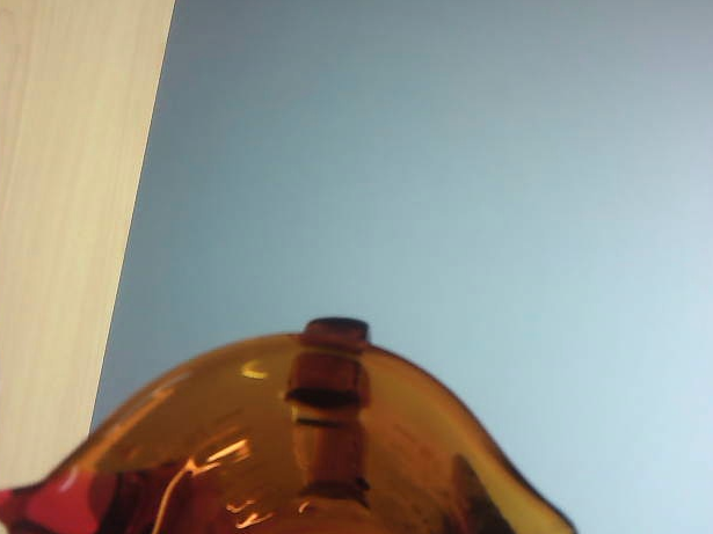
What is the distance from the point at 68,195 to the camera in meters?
0.42

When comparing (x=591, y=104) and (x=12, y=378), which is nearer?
(x=12, y=378)

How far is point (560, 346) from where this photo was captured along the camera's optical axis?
0.49 metres

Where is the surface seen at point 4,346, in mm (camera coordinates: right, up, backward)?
(-249, -57, -377)

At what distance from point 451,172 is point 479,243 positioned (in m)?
0.07

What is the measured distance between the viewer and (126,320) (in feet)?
1.71

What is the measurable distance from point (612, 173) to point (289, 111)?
1.015ft

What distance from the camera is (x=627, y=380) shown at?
18.95 inches

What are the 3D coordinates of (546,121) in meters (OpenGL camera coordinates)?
(0.177, 0.136, -0.491)

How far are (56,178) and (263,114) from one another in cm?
19.5

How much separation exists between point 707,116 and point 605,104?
9.2 centimetres

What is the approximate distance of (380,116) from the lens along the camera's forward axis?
19.87 inches

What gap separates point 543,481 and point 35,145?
49.9 centimetres

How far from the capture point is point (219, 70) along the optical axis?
520 mm

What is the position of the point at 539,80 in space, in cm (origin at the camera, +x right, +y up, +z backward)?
(17.1, 17.5, -49.3)

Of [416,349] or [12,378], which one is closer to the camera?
[12,378]

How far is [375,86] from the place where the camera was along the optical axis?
50.6 centimetres

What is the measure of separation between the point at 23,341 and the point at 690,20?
629 millimetres

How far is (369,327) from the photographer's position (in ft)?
1.64

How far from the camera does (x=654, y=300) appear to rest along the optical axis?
0.48m

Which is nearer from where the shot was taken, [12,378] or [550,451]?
[12,378]
